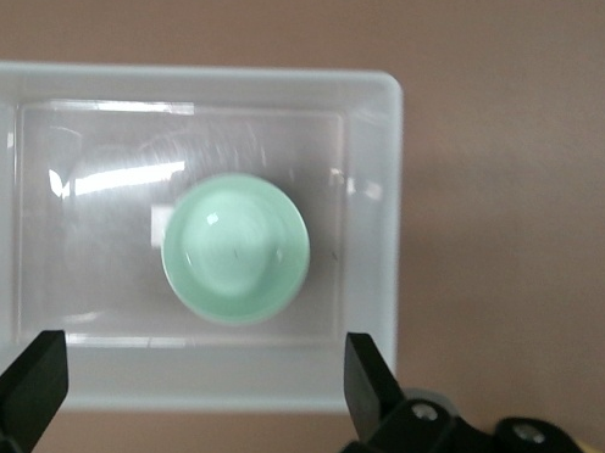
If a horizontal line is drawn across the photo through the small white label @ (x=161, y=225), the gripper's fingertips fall below it.
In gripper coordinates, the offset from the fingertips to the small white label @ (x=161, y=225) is 5.6 centimeters to the left, 0.1 centimeters up and 26.1 centimeters forward.
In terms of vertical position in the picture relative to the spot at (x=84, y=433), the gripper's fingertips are further up.
